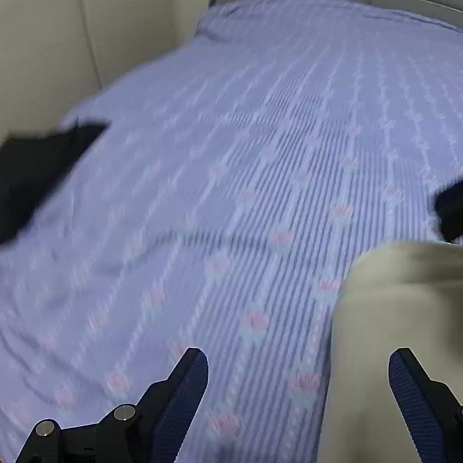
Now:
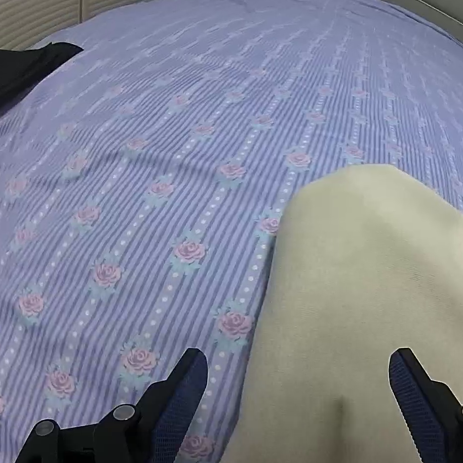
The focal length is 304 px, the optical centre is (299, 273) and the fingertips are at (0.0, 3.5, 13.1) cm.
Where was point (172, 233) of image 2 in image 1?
[236, 306]
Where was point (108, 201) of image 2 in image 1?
[173, 283]
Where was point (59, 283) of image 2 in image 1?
[141, 363]
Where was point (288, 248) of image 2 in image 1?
[342, 314]
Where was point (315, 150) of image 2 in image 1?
[355, 199]
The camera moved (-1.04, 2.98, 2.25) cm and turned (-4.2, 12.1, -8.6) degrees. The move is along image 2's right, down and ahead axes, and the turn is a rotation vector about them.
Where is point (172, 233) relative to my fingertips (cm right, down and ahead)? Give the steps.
Match in image 1: (236, 306)
Lens distortion: too large to triangulate
Depth ≈ 22.1 cm
Right of the camera ≈ -9.9 cm
Down from the camera ≈ -3.1 cm
Offset = (right, down, depth) - fingertips = (-9.9, -3.1, 22.1) - (0.0, 3.5, 13.1) = (-9.9, -6.6, 9.0) cm
Is that point where the fingertips would close? no
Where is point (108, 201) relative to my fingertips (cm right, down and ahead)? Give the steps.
Match in image 1: (173, 283)
Lens distortion: too large to triangulate
Depth ≈ 21.8 cm
Right of the camera ≈ -16.3 cm
Down from the camera ≈ -6.1 cm
Offset = (right, down, depth) - fingertips = (-16.3, -6.1, 21.8) - (0.0, 3.5, 13.1) = (-16.3, -9.6, 8.7) cm
Is that point where the fingertips would close? no
